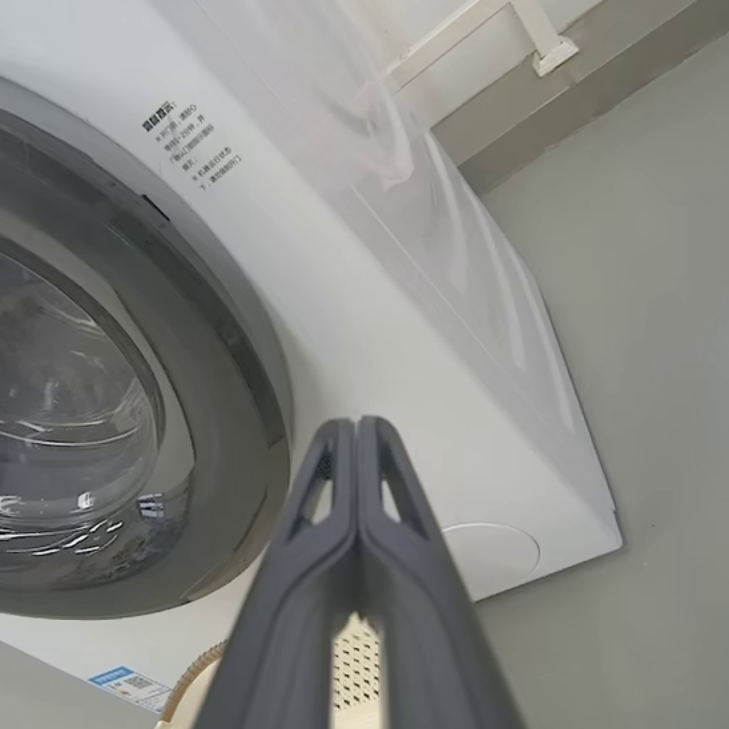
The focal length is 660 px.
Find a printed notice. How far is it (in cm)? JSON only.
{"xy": [184, 135], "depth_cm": 31.1}
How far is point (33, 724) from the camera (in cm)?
89.4
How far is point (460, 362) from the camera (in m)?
0.394
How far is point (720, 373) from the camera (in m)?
0.567
